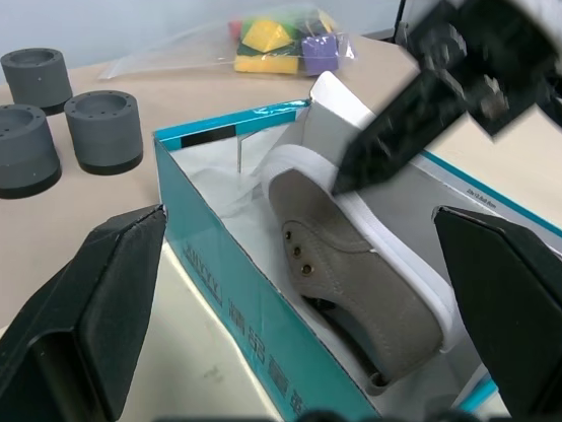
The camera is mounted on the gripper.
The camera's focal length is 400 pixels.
In this picture, how far from the camera is point column 45, row 304, in inches?
Answer: 2.4
Say the depth of point column 103, row 210. Answer in inches.
Answer: 12.7
please estimate depth for point column 482, row 103
Answer in inches.
Answer: 6.0
Check if point column 201, row 260 is closer to camera than point column 554, row 38. (yes/no)
Answer: No
